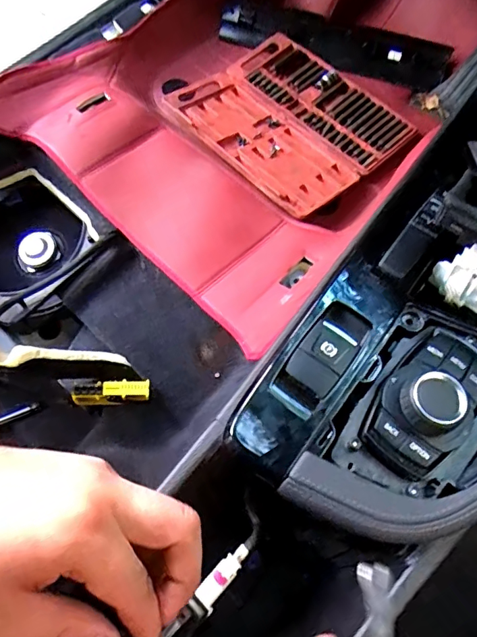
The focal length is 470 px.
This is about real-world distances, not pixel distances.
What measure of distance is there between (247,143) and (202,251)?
213mm

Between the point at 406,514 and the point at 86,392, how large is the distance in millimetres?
415

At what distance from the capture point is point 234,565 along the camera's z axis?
0.30 m

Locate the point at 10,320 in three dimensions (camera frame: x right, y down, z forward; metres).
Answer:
(-0.315, 0.003, 0.652)

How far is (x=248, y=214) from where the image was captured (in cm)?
66.9

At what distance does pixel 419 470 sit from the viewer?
30.6cm

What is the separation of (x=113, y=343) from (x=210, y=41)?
60.0 centimetres

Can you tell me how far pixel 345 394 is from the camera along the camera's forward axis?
331 millimetres

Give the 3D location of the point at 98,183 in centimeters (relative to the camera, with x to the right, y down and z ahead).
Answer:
(-19.8, -19.2, 67.1)

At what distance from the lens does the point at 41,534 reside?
20.7cm

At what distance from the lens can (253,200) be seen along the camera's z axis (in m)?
0.68

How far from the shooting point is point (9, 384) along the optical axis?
24.12 inches

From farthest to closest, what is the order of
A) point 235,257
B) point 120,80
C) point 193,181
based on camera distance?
1. point 120,80
2. point 193,181
3. point 235,257

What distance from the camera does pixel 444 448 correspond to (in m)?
0.31

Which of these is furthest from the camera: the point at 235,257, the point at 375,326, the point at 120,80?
the point at 120,80

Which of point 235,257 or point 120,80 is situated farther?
point 120,80

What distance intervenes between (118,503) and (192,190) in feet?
1.77

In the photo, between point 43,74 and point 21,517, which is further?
point 43,74

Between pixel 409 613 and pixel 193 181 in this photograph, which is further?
pixel 193 181

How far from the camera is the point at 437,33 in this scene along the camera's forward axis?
2.636 feet

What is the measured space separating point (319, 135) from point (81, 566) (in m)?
0.72

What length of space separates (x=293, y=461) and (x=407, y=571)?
0.315 feet

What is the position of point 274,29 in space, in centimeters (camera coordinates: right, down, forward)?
(6.7, -53.2, 87.1)
